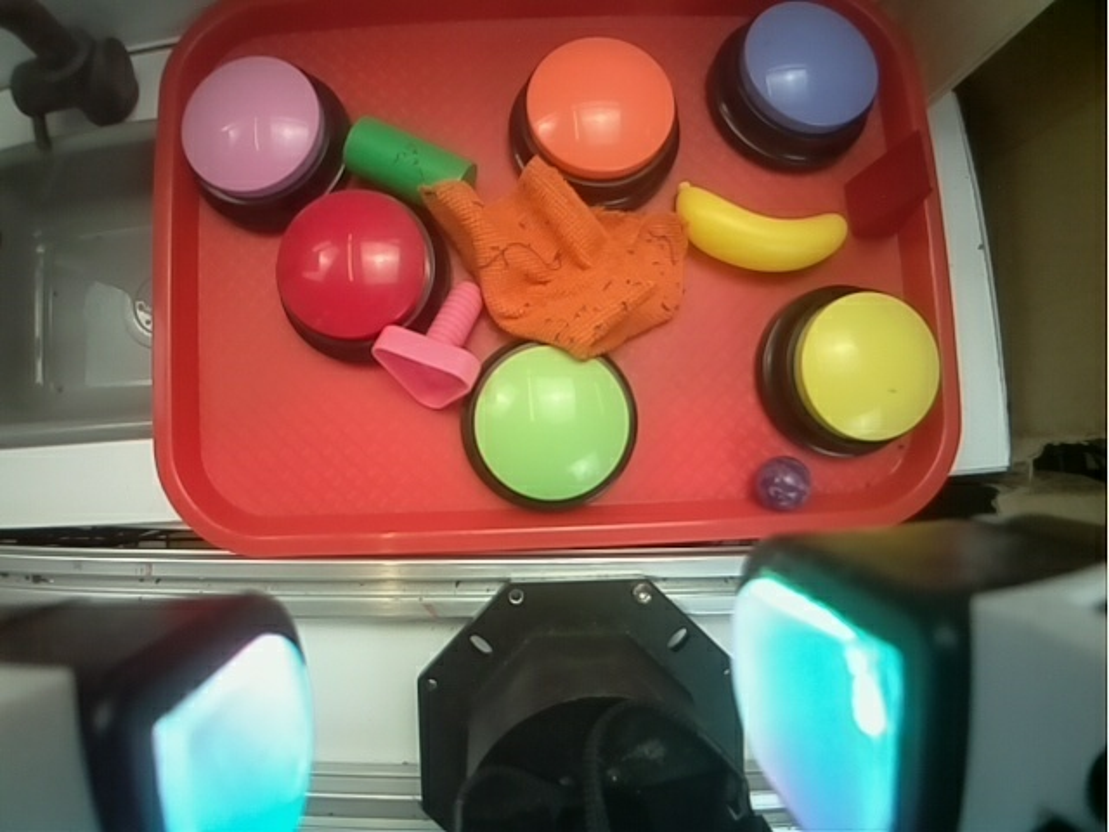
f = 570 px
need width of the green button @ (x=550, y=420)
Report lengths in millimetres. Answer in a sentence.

To fit around the green button @ (x=550, y=420), the fingers should spread 72 mm.

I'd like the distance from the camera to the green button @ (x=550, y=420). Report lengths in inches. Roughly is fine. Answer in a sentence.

Seen from the camera, the green button @ (x=550, y=420) lies at a depth of 10 in.

